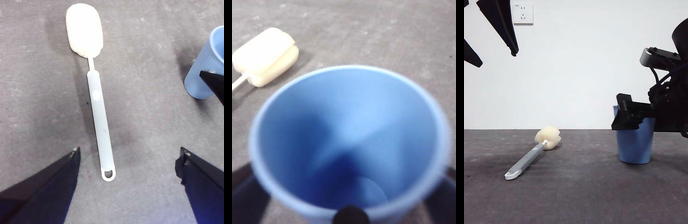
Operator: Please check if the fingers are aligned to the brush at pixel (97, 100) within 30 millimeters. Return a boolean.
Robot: false
